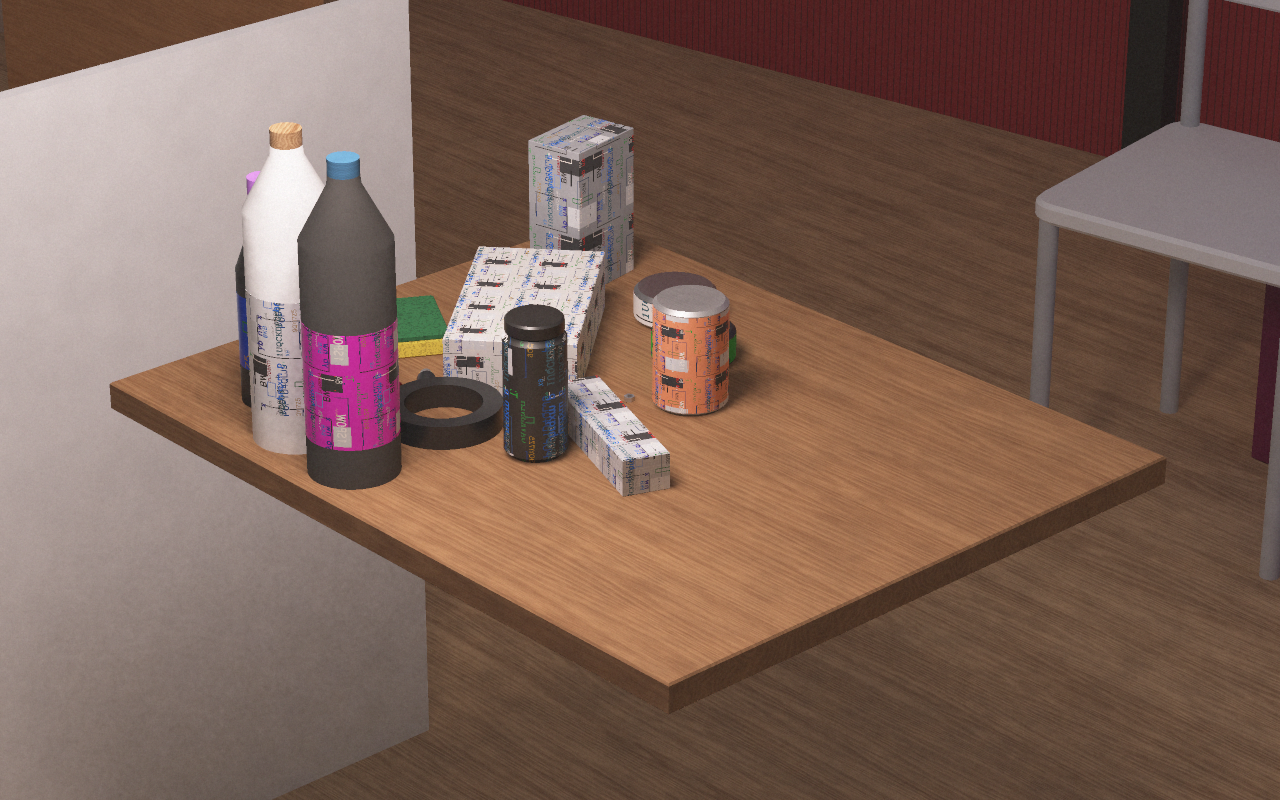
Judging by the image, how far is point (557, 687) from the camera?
444.2 cm

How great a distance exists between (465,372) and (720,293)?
0.855ft

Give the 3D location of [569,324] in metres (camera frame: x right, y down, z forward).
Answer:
(-0.069, -0.074, 3.365)

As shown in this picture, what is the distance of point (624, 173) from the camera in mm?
3588

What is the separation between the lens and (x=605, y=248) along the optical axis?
359.4cm

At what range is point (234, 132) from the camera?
150.55 inches

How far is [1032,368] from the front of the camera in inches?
190.71

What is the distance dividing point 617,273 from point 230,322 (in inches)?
20.71

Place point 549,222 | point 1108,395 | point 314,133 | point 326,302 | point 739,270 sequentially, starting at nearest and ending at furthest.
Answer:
point 326,302, point 549,222, point 314,133, point 1108,395, point 739,270

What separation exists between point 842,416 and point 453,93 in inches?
127.91

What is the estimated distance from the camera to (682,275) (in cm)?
354.5

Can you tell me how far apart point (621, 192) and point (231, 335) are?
0.568m

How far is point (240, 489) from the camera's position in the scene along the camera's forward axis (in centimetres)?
399.8

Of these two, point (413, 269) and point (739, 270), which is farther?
point (739, 270)

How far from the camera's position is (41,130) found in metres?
3.644

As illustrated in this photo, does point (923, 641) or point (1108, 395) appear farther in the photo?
point (1108, 395)

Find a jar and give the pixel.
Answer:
(535, 383)

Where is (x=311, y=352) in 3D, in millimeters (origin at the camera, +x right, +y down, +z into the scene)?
(-299, -43, 3132)

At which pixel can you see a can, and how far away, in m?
(690, 350), 3.285 m
